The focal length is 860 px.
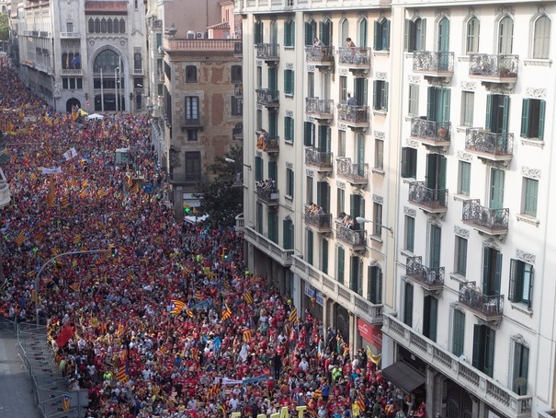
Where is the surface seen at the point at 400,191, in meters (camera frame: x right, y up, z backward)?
(5.99, 0.88, -42.41)

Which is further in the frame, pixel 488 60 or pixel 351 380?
pixel 351 380

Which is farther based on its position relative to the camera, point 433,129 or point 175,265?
point 175,265

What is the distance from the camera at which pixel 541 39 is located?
32.5 m

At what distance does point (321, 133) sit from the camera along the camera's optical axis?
5014cm

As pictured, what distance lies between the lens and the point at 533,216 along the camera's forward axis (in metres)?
33.3

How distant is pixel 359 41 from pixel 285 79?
32.5ft

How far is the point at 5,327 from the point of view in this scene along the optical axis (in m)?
52.4

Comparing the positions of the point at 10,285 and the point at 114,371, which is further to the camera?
the point at 10,285

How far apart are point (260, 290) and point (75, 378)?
1761cm

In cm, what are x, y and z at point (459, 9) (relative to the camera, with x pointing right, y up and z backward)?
(777, 850, -3705)

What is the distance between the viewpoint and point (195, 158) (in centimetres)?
7775

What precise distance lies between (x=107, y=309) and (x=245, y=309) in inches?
325

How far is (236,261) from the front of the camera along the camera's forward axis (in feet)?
212

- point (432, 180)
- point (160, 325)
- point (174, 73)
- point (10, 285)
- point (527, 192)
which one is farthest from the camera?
point (174, 73)

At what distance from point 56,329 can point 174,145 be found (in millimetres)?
31936

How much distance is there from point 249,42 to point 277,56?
5.12 metres

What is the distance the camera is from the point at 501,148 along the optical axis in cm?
3419

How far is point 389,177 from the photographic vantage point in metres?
43.3

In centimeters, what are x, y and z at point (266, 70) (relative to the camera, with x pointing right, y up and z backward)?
(-80, 921, -5748)

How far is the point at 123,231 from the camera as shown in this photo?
66.2 m

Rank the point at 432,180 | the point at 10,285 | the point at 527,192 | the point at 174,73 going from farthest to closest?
1. the point at 174,73
2. the point at 10,285
3. the point at 432,180
4. the point at 527,192

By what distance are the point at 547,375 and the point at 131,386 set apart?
1934cm
